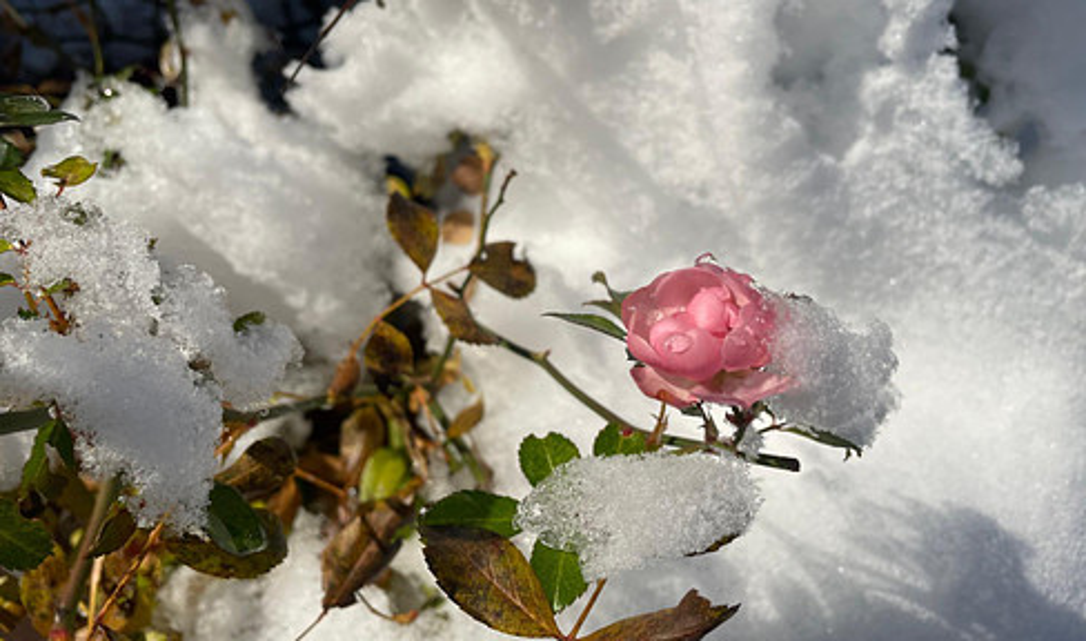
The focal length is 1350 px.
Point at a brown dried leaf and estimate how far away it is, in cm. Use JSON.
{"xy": [232, 561], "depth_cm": 42.3}
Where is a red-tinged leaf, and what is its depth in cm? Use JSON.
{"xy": [361, 550], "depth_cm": 49.5}
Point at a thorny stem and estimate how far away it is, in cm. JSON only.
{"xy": [85, 557], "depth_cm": 36.5}
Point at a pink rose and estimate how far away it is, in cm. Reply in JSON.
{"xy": [702, 337], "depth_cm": 37.1}
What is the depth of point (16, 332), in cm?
37.8
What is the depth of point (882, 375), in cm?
39.3
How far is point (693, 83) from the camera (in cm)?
57.2
